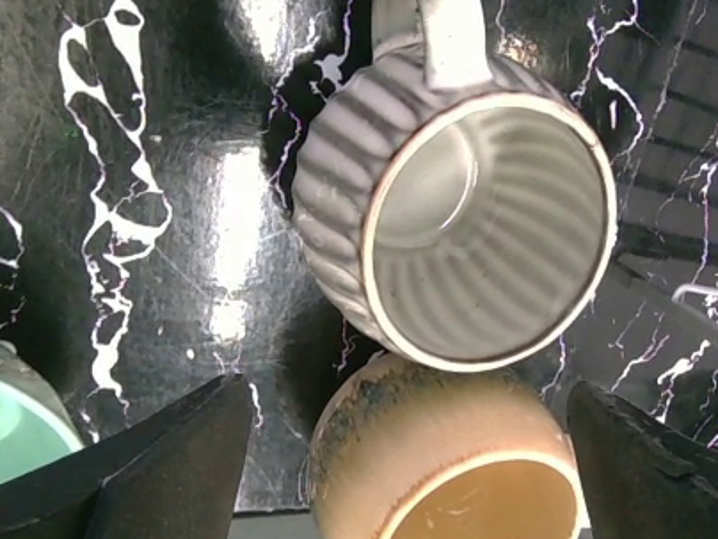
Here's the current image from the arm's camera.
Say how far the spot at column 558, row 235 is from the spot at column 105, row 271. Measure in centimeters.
It comes to 16 cm.
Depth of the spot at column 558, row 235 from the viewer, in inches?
9 in or so.
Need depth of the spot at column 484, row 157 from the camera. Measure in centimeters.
Estimated at 27 cm.
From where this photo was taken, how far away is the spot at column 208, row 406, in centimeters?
Maybe 13 cm.
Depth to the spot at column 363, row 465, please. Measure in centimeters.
I'd estimate 23 cm.
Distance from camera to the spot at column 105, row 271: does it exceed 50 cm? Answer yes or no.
no
